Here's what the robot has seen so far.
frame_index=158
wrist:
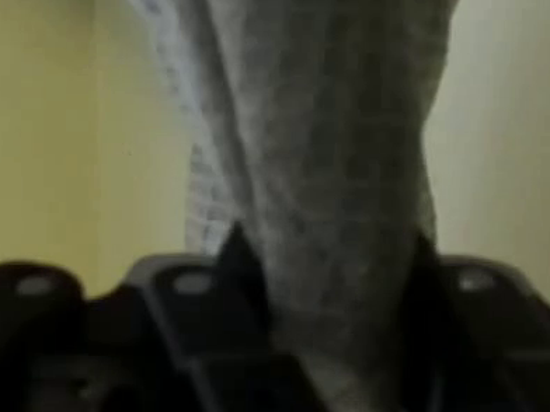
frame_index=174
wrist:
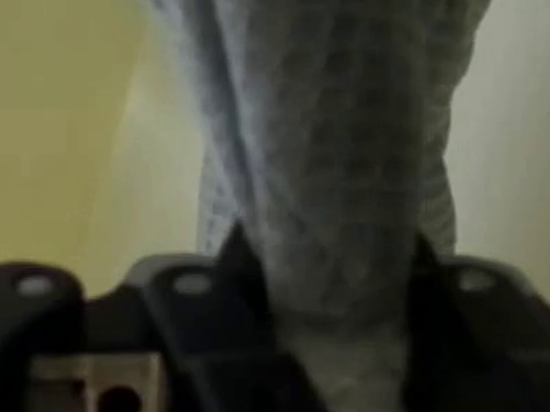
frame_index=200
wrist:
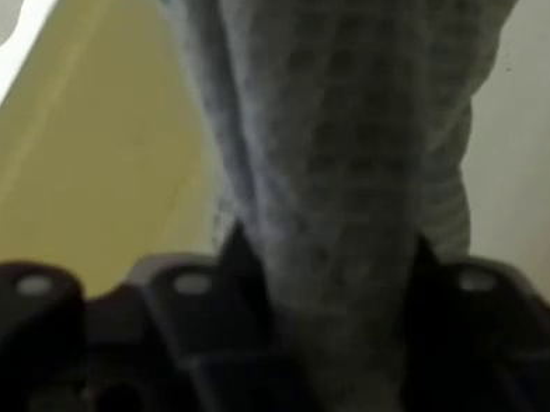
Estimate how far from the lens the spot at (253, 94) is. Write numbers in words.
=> twelve centimetres
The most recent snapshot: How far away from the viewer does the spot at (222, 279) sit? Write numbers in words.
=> thirteen centimetres
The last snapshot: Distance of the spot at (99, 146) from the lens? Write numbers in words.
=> thirty-five centimetres
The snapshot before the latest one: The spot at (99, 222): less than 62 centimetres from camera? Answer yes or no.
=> yes
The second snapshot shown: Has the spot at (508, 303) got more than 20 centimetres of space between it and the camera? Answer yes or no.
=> no
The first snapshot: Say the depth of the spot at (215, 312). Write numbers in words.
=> twelve centimetres
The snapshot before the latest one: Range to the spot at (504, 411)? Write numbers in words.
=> ten centimetres
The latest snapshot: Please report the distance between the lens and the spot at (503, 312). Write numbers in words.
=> thirteen centimetres
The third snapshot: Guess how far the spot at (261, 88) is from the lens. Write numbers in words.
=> twelve centimetres
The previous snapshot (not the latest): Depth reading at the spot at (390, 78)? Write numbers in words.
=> twelve centimetres
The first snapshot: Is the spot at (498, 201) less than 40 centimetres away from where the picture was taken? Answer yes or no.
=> yes
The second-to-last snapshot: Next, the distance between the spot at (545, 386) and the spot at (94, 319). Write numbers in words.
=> five centimetres
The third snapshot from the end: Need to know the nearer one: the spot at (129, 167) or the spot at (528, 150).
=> the spot at (528, 150)
